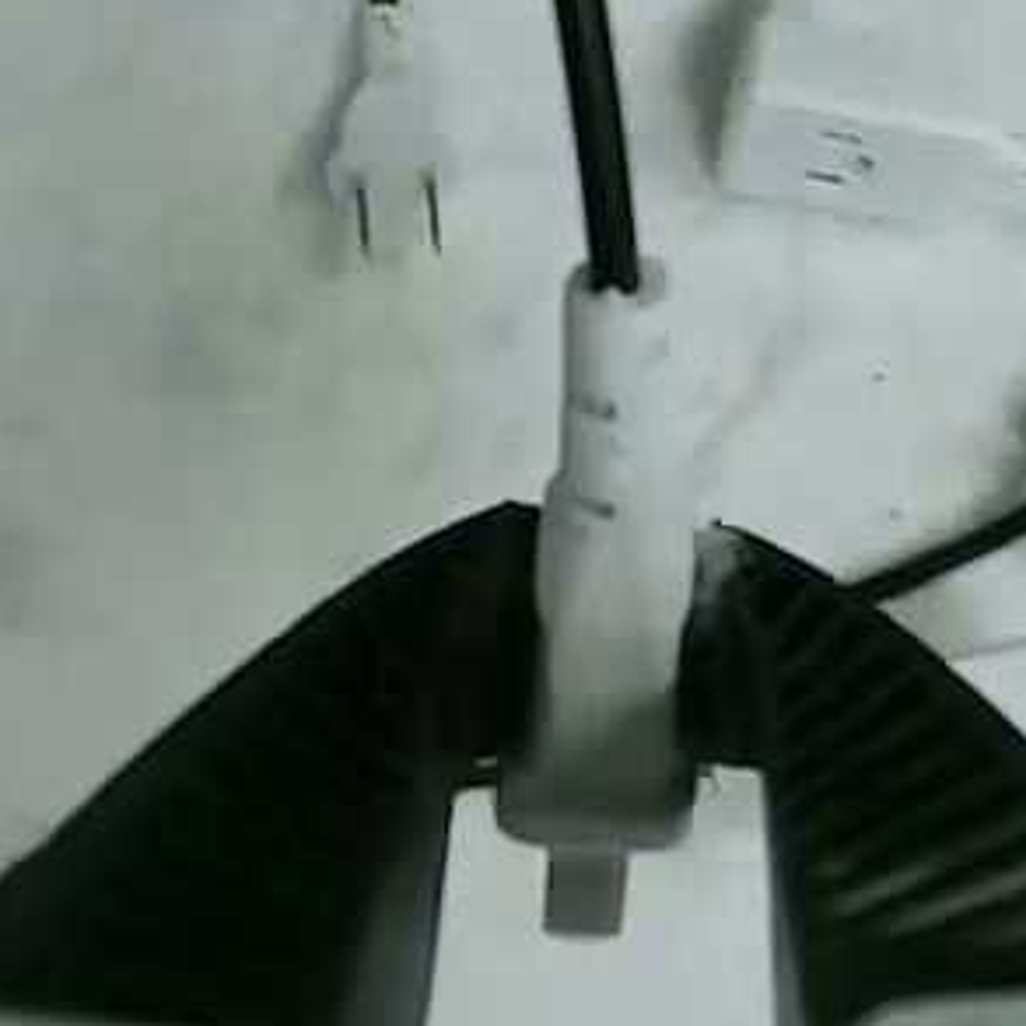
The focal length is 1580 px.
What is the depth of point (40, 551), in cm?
26.2
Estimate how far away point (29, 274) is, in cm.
28.1
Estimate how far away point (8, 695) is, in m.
0.252
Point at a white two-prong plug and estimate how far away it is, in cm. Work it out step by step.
Position in the image: (390, 155)
Edges: (337, 134), (442, 134)
Span in the image = 442 - 337 = 105 px
True span: about 1.9 cm
Depth = focal length * true span / span in the image = 1580 * 1.9 / 105 = 28.6 cm
